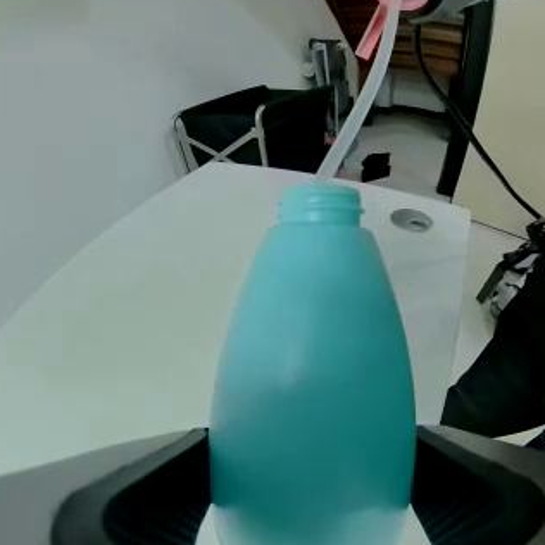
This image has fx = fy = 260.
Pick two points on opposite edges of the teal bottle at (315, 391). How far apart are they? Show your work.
Real size ≈ 5.7 cm
Opposite edges: (214, 391), (413, 391)
Size in the image = 413 − 214 = 199 px
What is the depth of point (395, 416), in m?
0.06
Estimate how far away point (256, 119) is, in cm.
80.3
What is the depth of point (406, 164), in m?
2.13
